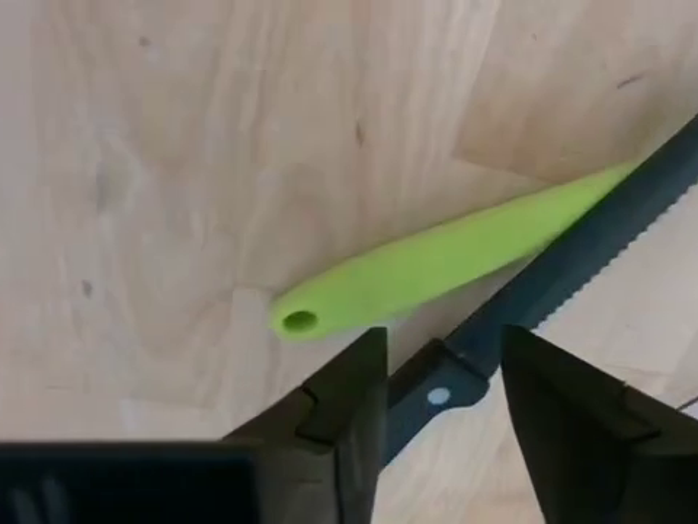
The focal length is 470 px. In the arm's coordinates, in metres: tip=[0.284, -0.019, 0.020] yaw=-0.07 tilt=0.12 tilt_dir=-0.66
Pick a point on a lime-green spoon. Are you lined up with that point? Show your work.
Lime-green spoon: at (438, 262)
Going straight down, the gripper lands at: (429, 304)
Offset right in the picture ≈ 0.000 m
Offset up in the picture ≈ 0.016 m
Picture right, in the arm's axes = (cos(yaw), sin(yaw)) = (cos(-0.07), sin(-0.07)) = (0.998, -0.070)
Picture up, in the arm's axes = (-sin(yaw), cos(yaw)) = (0.070, 0.998)
Move = offset right · picture right + offset up · picture up = 0.000 · (0.998, -0.070) + 0.016 · (0.070, 0.998) = (0.001, 0.016) m
New position = tip + move = (0.284, -0.019) + (0.001, 0.016) = (0.285, -0.003) m
Length of the move = √(0.001² + 0.016²) = 0.016 m
Lined up (within 0.02 m)? 0.016 < 0.02, so yes
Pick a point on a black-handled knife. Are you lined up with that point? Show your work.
Black-handled knife: at (628, 204)
Going straight down, the gripper lands at: (429, 304)
Offset right in the picture ≈ 0.042 m
Offset up in the picture ≈ 0.030 m
Picture right, in the arm's axes = (cos(yaw), sin(yaw)) = (cos(-0.07), sin(-0.07)) = (0.998, -0.070)
Picture up, in the arm's axes = (-sin(yaw), cos(yaw)) = (0.070, 0.998)
Move = offset right · picture right + offset up · picture up = 0.042 · (0.998, -0.070) + 0.030 · (0.070, 0.998) = (0.044, 0.027) m
New position = tip + move = (0.284, -0.019) + (0.044, 0.027) = (0.328, 0.008) m
Length of the move = √(0.044² + 0.027²) = 0.052 m
Lined up (within 0.02 m)? 0.052 ≥ 0.02, so no
